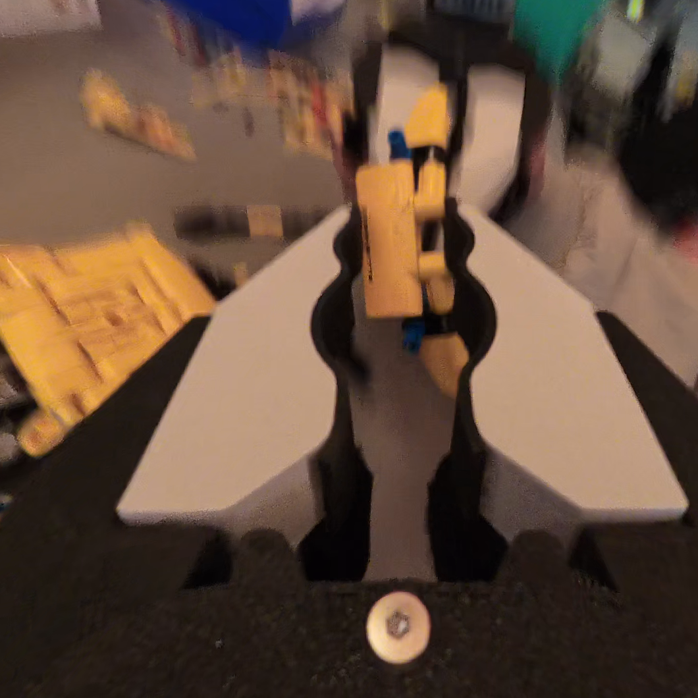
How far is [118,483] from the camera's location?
74mm

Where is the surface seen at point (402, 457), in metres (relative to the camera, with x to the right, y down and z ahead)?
(0.031, 0.055, 0.299)

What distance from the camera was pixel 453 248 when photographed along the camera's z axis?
12.3 cm

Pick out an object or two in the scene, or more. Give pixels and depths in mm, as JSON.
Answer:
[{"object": "small yellow brick assembly", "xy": [391, 243], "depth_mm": 138}]

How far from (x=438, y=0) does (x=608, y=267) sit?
207 millimetres

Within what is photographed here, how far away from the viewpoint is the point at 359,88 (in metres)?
0.214

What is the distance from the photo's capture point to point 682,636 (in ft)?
0.169

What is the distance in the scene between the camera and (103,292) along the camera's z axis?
0.613 ft

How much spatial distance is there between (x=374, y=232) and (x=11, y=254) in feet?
0.511

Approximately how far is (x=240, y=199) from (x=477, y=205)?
23.6 cm

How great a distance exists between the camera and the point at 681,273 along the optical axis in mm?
354

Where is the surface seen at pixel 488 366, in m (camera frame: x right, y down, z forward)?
(0.023, 0.002, 0.084)

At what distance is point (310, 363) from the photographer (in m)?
0.087

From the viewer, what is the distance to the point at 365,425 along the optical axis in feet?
0.986
